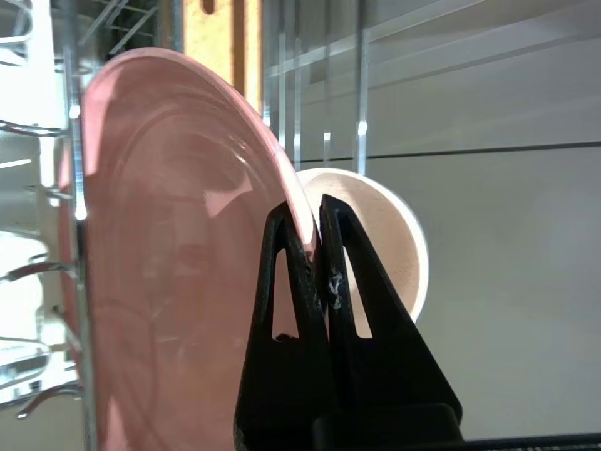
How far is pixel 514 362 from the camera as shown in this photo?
0.306 m

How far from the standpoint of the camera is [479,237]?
318 millimetres

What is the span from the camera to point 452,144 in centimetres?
32.7

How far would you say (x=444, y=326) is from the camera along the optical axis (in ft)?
1.148

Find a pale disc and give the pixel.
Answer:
[385,232]

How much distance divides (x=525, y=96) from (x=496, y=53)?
0.121ft

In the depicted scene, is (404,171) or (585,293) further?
(404,171)

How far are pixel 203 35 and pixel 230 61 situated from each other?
19 mm

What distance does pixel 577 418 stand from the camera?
0.906ft

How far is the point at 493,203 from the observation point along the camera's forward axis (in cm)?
30.7

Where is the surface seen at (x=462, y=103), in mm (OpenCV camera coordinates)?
(123, -93, 317)

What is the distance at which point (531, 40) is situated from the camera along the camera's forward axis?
0.886ft

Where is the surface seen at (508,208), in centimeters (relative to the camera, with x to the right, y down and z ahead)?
(14.9, -1.2, 29.8)

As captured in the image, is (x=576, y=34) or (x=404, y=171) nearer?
(x=576, y=34)

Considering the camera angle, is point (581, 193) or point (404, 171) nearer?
point (581, 193)

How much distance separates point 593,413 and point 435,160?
0.205 m

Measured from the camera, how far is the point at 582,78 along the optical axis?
25.4 cm
